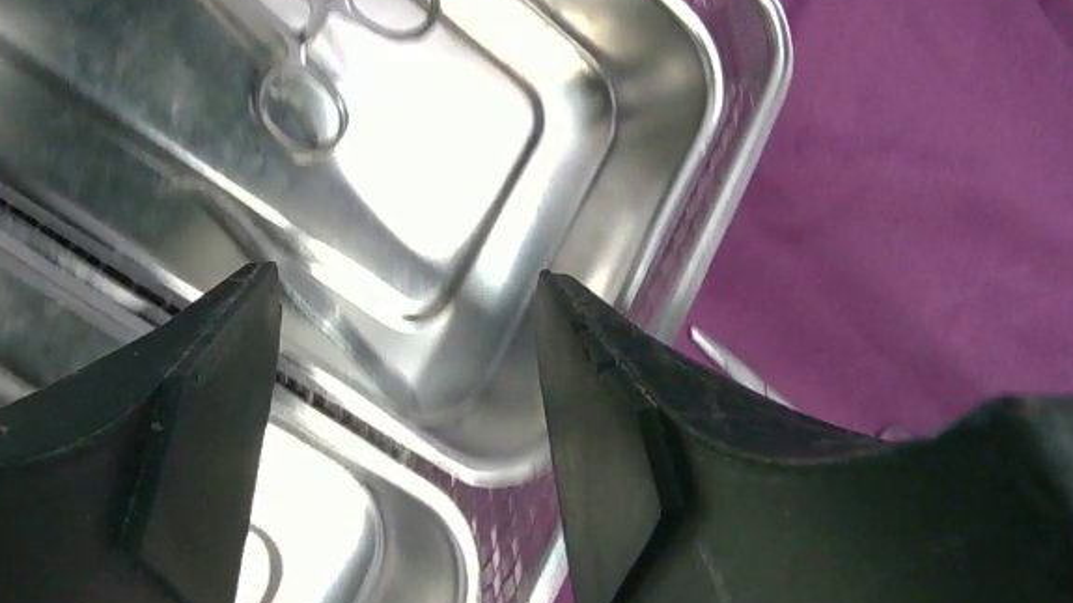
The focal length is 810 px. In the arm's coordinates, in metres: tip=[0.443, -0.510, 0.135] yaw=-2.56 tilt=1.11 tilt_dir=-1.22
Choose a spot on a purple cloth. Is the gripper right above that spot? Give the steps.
Purple cloth: pixel (954, 260)
Spot straight below the gripper: (272, 303)
Gap right in the image ≈ 0.326 m
Gap up in the image ≈ 0.025 m
Image right, in the arm's axes = (cos(yaw), sin(yaw)) = (cos(-2.56), sin(-2.56)) = (-0.836, -0.549)
Image up, in the arm's axes = (-sin(yaw), cos(yaw)) = (0.549, -0.836)
Move = gap right × image right + gap up × image up = 0.326 × (-0.836, -0.549) + 0.025 × (0.549, -0.836) = (-0.259, -0.200) m
Target = tip + move = (0.443, -0.510) + (-0.259, -0.200) = (0.184, -0.710) m
Length of the move = √((-0.259)² + (-0.200)²) = 0.327 m
Lined up (within 0.02 m)? 0.327 ≥ 0.02, so no
